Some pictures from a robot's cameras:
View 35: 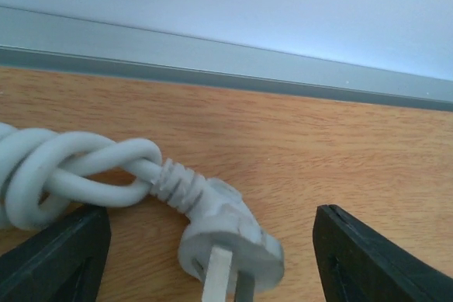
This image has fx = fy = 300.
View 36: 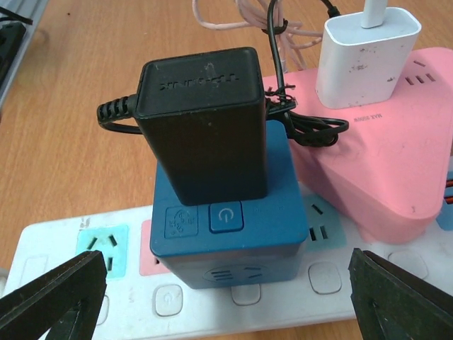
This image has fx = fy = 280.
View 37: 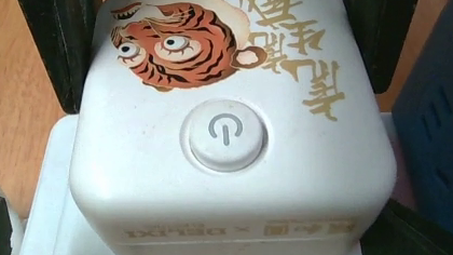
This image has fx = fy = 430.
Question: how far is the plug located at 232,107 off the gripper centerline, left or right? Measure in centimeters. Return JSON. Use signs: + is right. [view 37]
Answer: {"right_cm": 0.9}

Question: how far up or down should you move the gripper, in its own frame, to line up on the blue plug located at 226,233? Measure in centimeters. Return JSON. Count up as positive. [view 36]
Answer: {"up_cm": 0.6}

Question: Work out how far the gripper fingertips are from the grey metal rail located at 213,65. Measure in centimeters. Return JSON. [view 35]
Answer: {"value_cm": 8.5}

